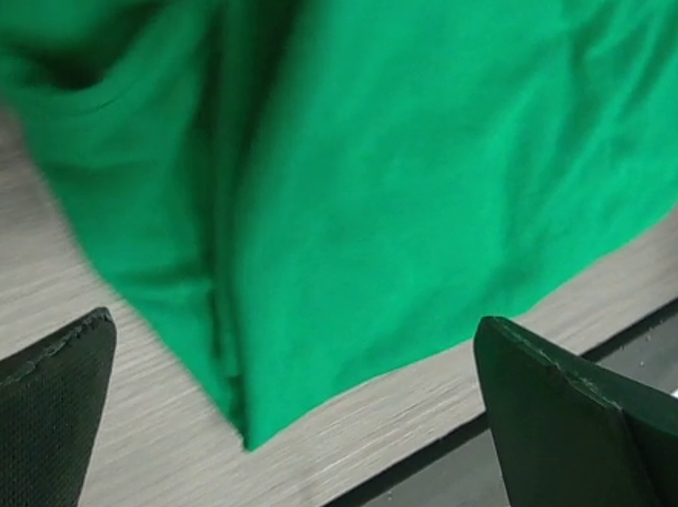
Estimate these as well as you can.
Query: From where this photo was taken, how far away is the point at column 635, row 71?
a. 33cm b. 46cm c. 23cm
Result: c
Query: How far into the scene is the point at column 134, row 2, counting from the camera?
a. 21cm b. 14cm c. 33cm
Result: b
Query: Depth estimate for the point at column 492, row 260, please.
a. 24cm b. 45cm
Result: a
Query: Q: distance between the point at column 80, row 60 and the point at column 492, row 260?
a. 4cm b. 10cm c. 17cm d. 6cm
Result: c
